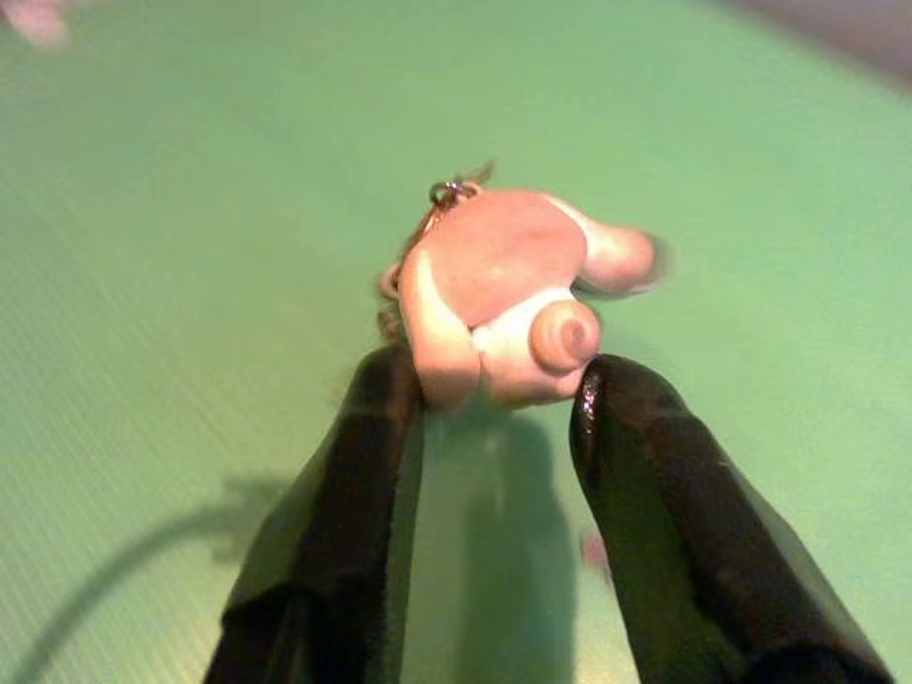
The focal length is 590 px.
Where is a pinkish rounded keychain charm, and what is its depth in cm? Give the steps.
Position in the image: (499, 292)
Edge pixels: (419, 233), (593, 359)
Size in pixels = √((593 - 419)² + (359 - 233)²) = 215 px
Actual size ≈ 3.8 cm
Depth = focal length · actual size / size in pixels = 590 · 3.8 / 215 = 10.4 cm
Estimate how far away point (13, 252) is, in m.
0.21
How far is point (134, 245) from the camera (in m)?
0.21
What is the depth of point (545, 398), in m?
0.10
